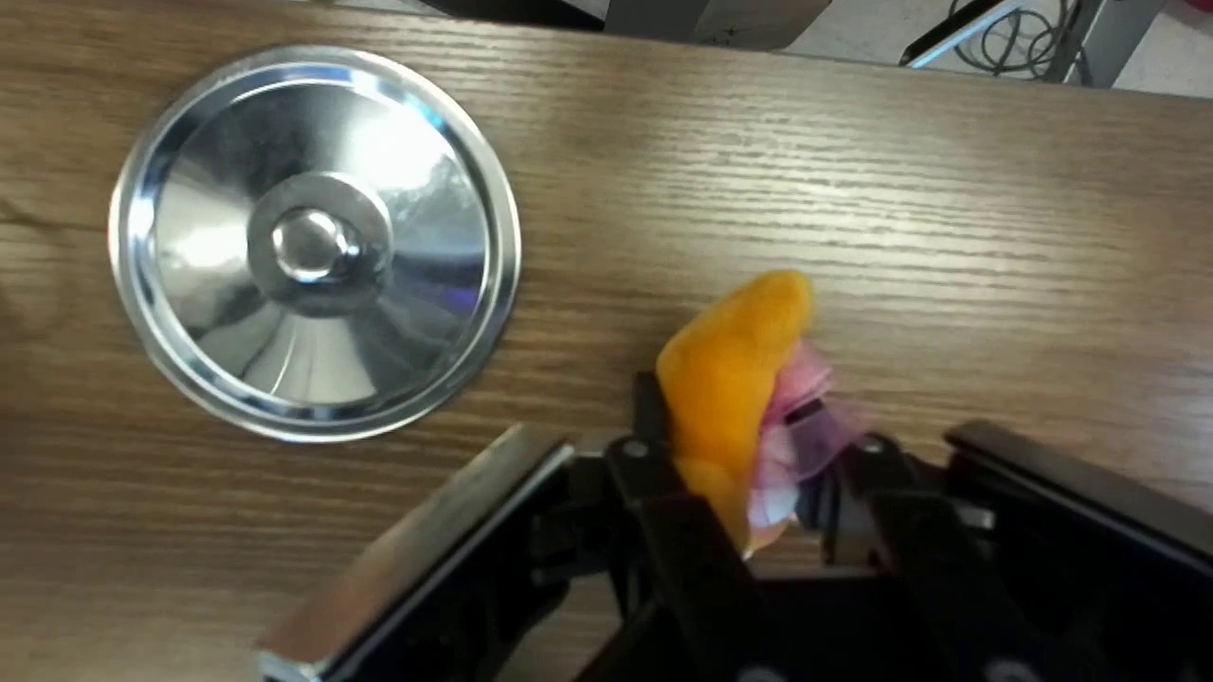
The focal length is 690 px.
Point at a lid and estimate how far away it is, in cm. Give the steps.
Position in the image: (314, 214)
Opposite edges: (227, 66), (406, 422)
Size in the image = sqrt((406 - 227)^2 + (422 - 66)^2) = 398 px
Actual size ≈ 9.9 cm
Distance from the camera = focal length * actual size / size in the image = 690 * 9.9 / 398 = 17.2 cm
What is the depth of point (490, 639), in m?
0.086
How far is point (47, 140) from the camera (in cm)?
17.0
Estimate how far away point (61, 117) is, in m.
0.170
